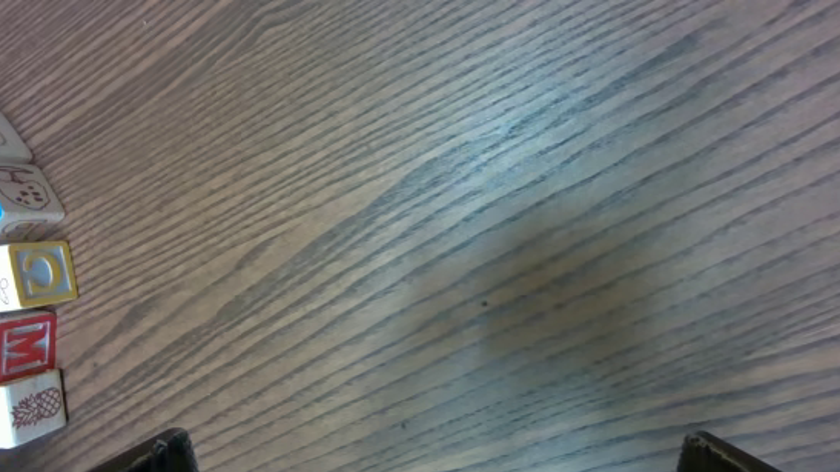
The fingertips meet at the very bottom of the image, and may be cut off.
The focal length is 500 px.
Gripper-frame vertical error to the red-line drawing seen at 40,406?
down 3.6 in
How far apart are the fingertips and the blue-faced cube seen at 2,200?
about 9.4 in
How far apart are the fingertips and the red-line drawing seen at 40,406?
about 9.9 in
